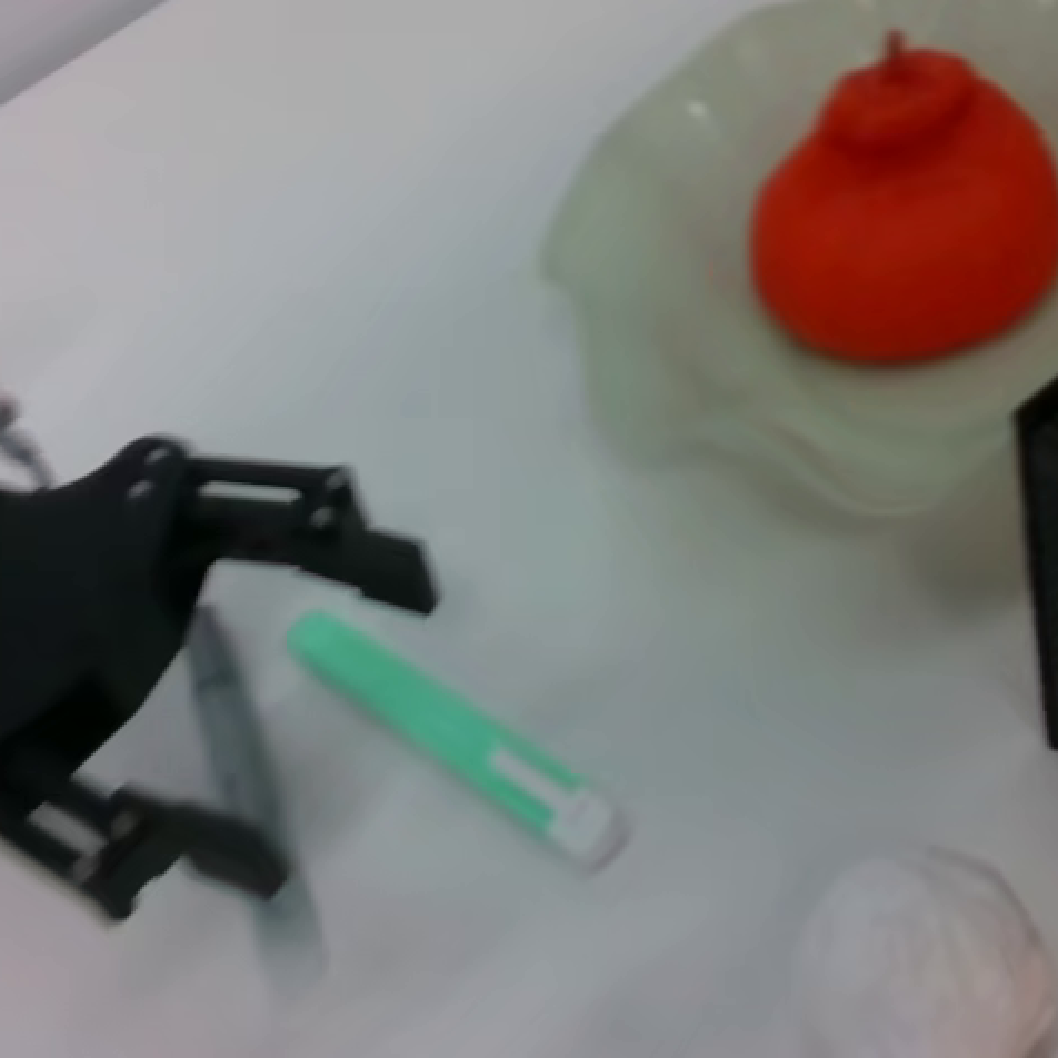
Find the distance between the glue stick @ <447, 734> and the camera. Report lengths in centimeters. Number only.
35
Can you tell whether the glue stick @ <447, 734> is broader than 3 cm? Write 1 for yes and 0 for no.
0
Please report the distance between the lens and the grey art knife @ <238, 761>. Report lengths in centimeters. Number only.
37
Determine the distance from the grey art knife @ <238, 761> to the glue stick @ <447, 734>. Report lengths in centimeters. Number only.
6
